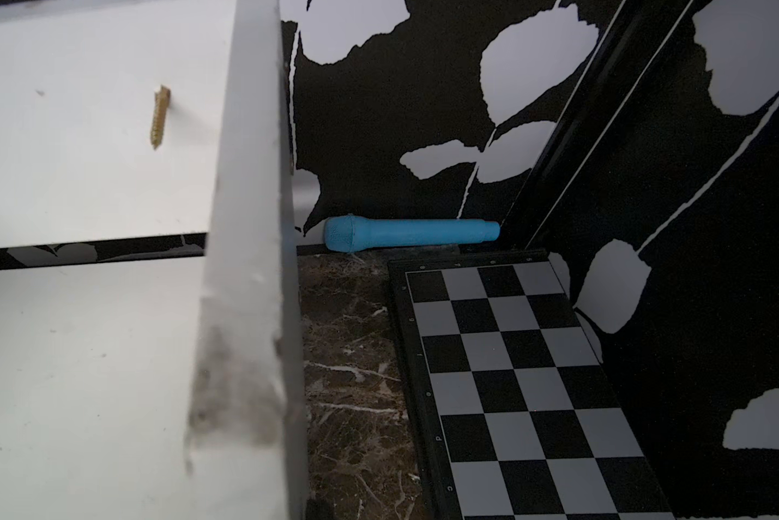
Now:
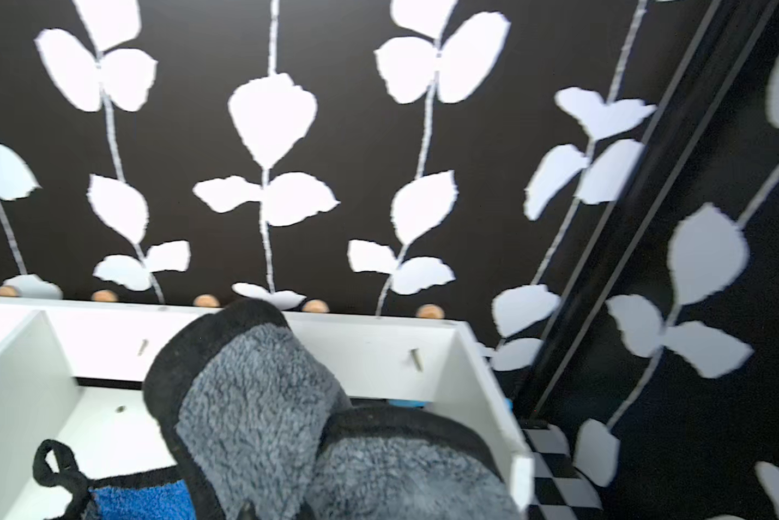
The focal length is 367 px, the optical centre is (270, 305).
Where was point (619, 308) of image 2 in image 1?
[717, 23]
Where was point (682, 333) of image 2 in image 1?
out of view
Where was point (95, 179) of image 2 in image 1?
out of view
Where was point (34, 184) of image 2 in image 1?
out of view
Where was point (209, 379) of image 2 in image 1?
out of view
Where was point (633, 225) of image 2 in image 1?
out of view
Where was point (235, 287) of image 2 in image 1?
hidden
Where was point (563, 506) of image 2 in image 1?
[548, 367]
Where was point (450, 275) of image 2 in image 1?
[399, 10]
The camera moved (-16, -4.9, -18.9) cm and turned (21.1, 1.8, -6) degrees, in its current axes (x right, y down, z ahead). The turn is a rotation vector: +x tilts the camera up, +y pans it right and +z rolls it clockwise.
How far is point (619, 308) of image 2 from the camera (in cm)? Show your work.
Same point in image 1: (717, 23)
Lens distortion: small, but non-square pixels can throw off triangulation
Depth by eye ≈ 50.5 cm
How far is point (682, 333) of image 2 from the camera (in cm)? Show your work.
Same point in image 1: out of view, so can't triangulate
Depth by eye ≈ 42.4 cm
